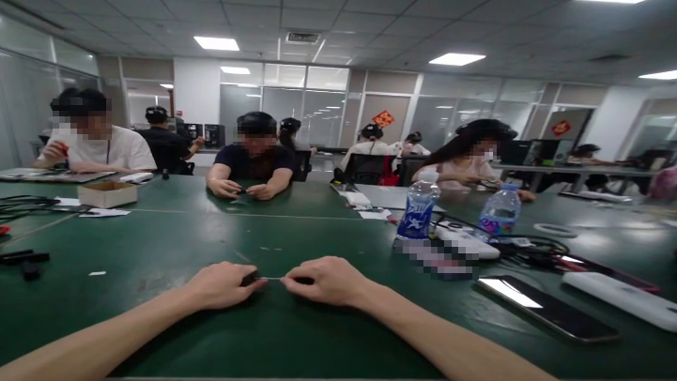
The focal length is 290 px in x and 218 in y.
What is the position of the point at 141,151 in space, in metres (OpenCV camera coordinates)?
(-1.034, -0.277, 1.383)

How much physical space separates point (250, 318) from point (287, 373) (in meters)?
0.10

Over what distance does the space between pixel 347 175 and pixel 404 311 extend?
2.67m

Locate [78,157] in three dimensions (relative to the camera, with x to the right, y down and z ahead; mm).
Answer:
(-1281, -221, 1239)

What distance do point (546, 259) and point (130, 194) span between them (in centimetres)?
107.3

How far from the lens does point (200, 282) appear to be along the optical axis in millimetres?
348

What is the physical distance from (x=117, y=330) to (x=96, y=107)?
1632mm

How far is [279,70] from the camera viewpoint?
5.52m

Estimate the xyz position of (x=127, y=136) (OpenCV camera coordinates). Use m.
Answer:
(-1.092, -0.379, 1.356)

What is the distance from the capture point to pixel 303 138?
18.763 feet

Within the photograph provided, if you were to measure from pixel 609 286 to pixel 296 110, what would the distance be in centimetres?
549.1

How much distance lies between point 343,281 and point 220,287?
6.39 inches

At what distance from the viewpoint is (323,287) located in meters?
0.38

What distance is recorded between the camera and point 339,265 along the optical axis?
40.8 centimetres

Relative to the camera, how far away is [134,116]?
6130 millimetres

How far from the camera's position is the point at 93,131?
130.0 centimetres

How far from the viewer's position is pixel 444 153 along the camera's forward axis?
5.960ft

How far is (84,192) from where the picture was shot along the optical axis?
709 mm
